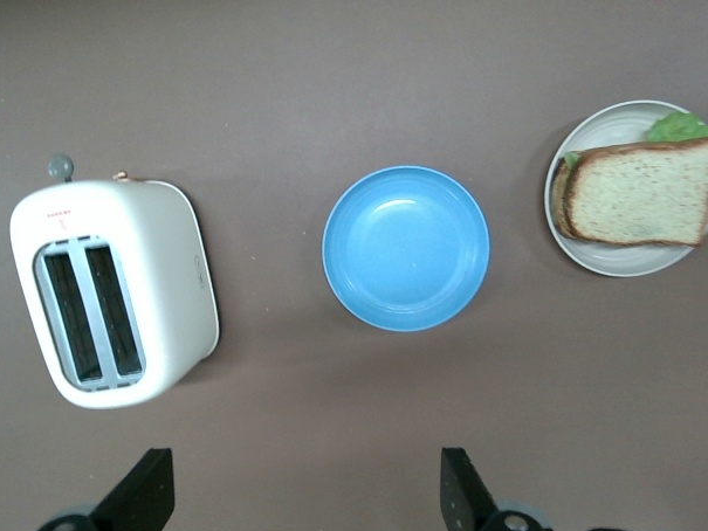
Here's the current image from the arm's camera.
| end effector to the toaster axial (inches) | 11.6 |
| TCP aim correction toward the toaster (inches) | 8.5 to the left, 2.6 up |
